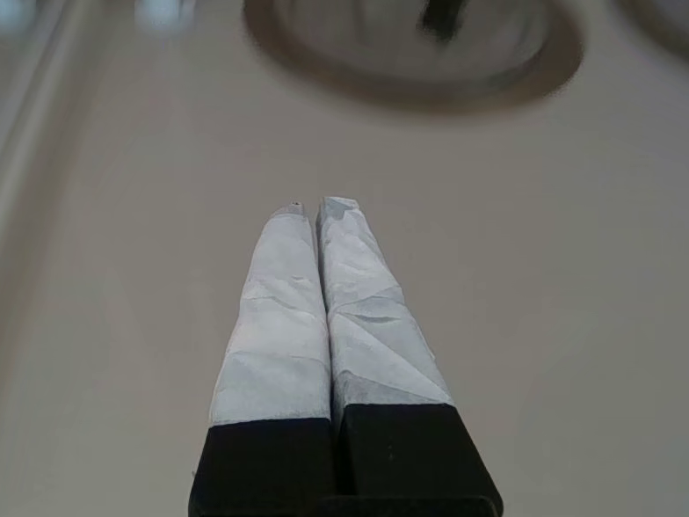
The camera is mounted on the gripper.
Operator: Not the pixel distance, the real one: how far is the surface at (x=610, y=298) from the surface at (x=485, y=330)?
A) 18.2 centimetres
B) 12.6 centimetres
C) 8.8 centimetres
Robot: C
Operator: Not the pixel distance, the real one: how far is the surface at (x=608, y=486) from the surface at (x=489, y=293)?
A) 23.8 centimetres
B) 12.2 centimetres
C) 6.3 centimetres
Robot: B
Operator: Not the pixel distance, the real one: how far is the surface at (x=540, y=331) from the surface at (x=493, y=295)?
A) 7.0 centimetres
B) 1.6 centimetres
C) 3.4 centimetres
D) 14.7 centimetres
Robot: C
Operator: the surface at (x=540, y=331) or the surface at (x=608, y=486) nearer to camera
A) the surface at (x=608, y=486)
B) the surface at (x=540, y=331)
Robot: A
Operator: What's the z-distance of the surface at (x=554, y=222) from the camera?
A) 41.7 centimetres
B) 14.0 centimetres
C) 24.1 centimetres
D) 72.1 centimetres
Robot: A
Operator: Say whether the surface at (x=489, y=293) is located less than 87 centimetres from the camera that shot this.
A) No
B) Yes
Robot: B
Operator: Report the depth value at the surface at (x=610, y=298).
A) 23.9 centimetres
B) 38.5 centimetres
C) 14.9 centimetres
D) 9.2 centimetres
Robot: B
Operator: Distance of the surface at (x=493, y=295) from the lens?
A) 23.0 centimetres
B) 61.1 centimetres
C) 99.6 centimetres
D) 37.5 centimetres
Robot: D
